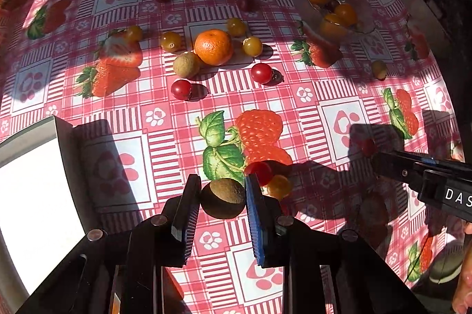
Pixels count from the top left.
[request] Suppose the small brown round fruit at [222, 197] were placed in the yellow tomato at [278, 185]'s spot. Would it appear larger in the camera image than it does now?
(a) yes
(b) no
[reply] (b) no
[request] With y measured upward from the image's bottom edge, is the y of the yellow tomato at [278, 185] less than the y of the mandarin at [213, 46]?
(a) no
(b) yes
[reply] (b) yes
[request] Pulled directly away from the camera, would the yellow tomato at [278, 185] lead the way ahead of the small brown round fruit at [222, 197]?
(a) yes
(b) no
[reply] (a) yes
